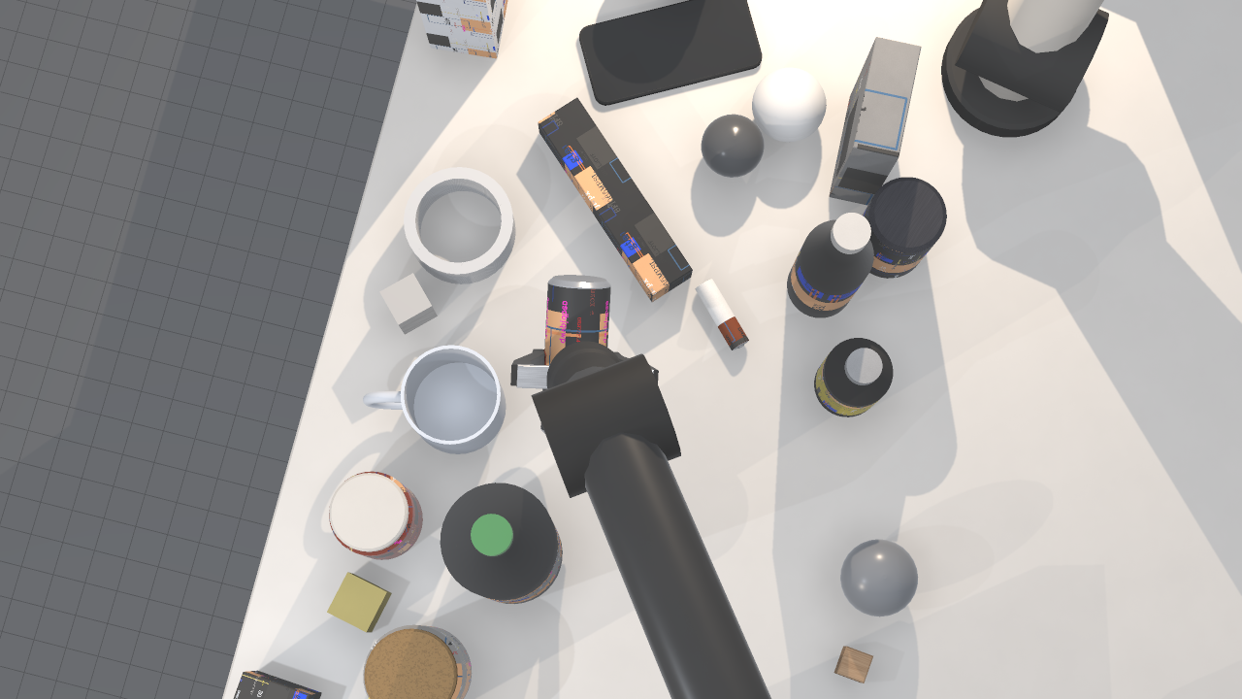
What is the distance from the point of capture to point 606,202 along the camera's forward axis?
5.576 feet

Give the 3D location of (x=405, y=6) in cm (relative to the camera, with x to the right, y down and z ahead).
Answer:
(-29.4, -46.8, 260.4)

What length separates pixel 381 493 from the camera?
1585mm

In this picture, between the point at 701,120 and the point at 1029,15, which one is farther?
the point at 701,120

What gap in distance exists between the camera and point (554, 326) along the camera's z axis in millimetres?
1591

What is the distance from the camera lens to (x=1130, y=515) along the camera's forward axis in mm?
1698

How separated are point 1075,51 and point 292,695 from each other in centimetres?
85.2

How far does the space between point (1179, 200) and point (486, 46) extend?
2.117 feet

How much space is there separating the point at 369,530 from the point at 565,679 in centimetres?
23.1

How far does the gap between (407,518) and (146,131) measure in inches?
46.26

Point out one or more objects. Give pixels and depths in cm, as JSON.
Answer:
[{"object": "can", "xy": [903, 224], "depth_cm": 161.2}, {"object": "jar", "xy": [375, 515], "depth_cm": 158.2}]

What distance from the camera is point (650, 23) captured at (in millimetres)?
1755

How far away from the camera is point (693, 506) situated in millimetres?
1697

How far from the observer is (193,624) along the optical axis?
2.477 meters

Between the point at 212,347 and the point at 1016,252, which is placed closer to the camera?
the point at 1016,252

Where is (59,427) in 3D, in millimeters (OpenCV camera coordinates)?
(-739, 103, 2514)

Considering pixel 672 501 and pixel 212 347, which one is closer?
pixel 672 501

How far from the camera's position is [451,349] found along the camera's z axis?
5.372 ft
